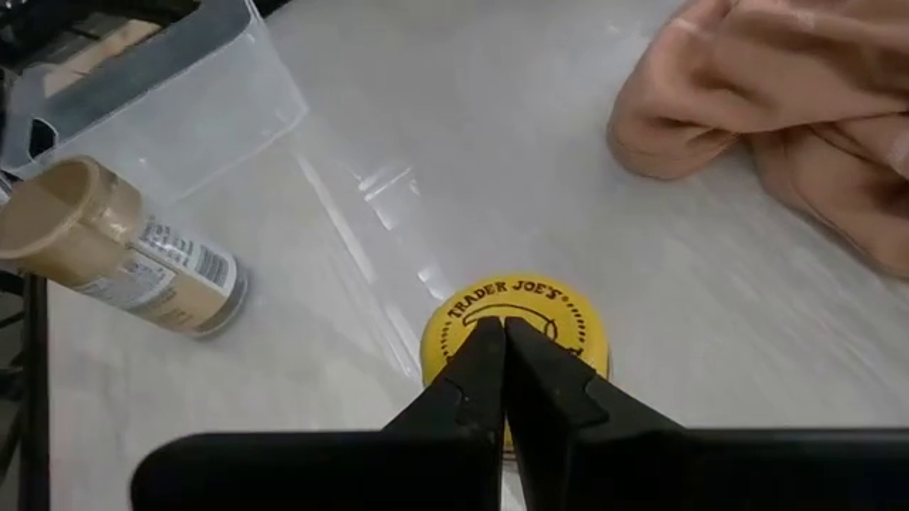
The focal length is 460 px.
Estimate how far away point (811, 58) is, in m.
0.21
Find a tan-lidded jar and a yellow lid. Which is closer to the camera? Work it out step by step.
Tan-lidded jar: at (80, 233), depth ≈ 20.5 cm
Yellow lid: at (529, 297), depth ≈ 11.9 cm
Depths: 11.9 < 20.5
Answer: yellow lid
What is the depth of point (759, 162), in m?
0.24
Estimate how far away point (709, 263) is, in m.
0.23
